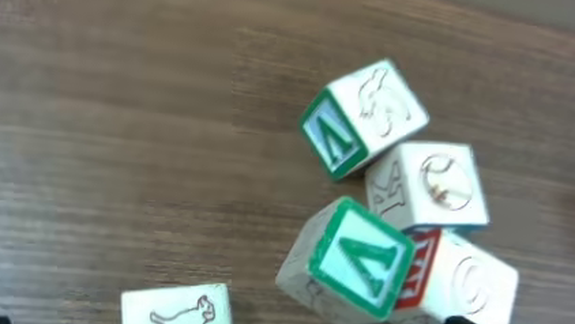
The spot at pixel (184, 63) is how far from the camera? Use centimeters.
around 18.3 cm
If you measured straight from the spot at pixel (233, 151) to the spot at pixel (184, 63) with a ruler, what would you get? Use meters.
around 0.044 m
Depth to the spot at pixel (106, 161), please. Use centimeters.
around 15.6 cm
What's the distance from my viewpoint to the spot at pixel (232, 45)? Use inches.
around 7.7 in
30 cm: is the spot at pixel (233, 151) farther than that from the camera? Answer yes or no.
no
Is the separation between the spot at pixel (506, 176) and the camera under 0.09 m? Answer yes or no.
no
